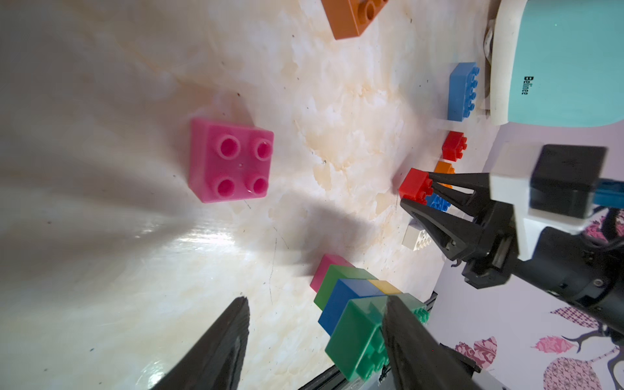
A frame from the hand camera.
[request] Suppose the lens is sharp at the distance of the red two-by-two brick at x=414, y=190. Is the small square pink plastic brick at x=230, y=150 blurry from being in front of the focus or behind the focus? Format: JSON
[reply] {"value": "in front of the focus"}
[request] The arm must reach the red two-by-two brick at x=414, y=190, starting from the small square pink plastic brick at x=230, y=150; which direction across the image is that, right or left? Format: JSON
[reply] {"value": "right"}
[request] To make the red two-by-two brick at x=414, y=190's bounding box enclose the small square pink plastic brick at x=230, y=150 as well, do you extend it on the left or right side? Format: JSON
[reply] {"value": "left"}
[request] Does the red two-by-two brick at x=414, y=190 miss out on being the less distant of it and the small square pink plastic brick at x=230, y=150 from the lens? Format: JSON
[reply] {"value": "yes"}
